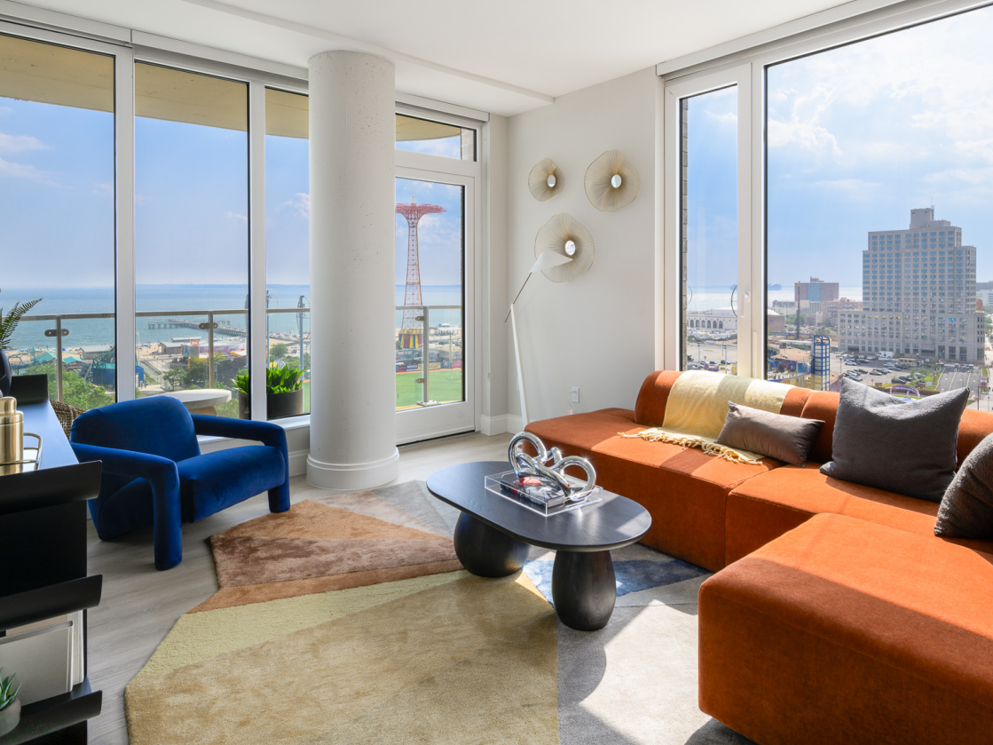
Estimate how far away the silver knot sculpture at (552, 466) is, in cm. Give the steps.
Edges: (508, 445), (595, 487)
Actual size ≈ 39.7 cm
Size in the image = √((595 - 508)² + (487 - 445)²) = 97 px
Focal length ≈ 620 px
Depth = focal length × actual size / size in the image = 620 × 39.7 / 97 = 253.8 cm
